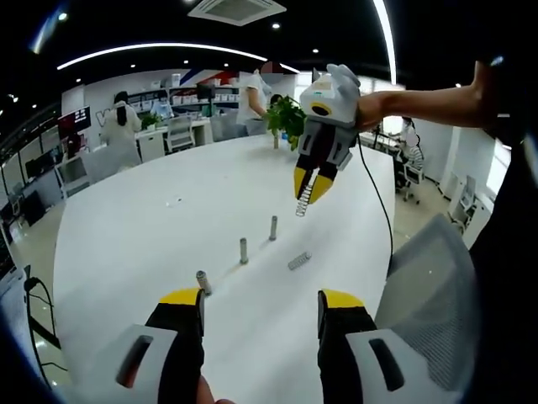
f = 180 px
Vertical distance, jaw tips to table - 15.3 cm
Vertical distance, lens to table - 26.5 cm
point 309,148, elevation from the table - 20.8 cm
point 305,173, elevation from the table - 17.3 cm
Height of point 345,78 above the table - 31.5 cm
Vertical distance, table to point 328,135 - 23.1 cm
